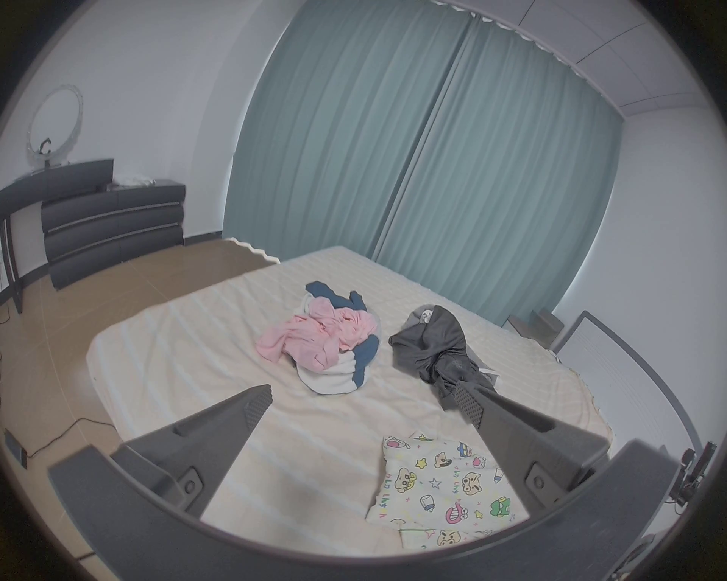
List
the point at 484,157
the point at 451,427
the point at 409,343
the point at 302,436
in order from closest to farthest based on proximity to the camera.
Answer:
the point at 302,436, the point at 451,427, the point at 409,343, the point at 484,157

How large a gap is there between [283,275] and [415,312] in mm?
561

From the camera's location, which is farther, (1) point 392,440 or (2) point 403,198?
(2) point 403,198

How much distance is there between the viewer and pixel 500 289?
1456 mm

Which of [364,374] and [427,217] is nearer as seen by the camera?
[364,374]

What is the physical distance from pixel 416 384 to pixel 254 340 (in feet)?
1.539

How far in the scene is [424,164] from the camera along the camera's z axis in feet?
4.054

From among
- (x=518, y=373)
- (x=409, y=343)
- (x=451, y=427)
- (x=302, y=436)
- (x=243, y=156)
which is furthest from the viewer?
(x=243, y=156)

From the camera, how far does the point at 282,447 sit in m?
0.276

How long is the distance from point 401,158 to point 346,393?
148.6 centimetres

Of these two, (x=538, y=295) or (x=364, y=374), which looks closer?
(x=364, y=374)

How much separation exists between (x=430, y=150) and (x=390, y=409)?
5.115 feet

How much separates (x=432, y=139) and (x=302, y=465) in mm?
1747

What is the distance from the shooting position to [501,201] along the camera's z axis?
120.3 centimetres

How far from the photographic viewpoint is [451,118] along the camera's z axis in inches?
41.54

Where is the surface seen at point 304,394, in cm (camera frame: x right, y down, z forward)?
(-12.6, 22.8, 39.2)

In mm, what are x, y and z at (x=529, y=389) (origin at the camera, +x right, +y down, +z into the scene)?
(780, 460, 682)

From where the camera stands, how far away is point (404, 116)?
111.4 cm

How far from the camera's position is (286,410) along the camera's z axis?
0.343 metres

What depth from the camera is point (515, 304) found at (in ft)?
4.967

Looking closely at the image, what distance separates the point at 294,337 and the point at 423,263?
1.296m

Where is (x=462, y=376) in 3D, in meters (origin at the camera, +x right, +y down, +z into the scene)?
(0.280, 0.240, 0.487)

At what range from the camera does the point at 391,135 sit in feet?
3.912
